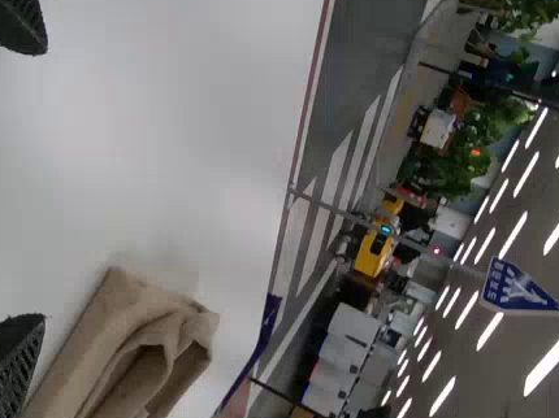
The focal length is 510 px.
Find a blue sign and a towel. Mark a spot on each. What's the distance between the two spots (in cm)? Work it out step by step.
Blue sign: at (512, 292), depth ~ 324.9 cm
Towel: at (137, 349), depth ~ 45.2 cm
Offset in the image plane ~ 186.7 cm
Depth offset = 324.9 - 45.2 = 279.7 cm
Straight-line distance = sqrt(offset in the image plane**2 + depth offset**2) = sqrt(186.7**2 + 279.7**2) = 336.3 cm
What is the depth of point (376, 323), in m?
8.632
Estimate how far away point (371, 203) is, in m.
8.462
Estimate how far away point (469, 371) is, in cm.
693.9
